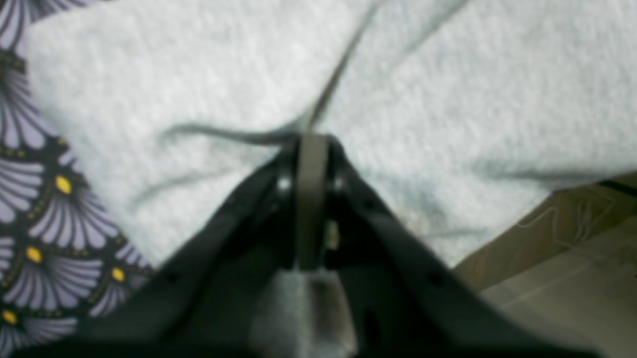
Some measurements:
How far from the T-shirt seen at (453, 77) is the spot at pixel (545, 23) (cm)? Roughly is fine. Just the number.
4
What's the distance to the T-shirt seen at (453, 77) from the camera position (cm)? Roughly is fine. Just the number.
13
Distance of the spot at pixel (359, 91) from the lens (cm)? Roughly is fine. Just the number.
12
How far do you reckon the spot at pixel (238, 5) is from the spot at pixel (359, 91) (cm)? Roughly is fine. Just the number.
5
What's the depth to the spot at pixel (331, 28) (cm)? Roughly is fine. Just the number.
10
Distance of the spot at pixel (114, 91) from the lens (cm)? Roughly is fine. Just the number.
9
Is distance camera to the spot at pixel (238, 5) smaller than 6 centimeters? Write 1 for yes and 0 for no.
0
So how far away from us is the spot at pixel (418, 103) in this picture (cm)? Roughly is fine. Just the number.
12
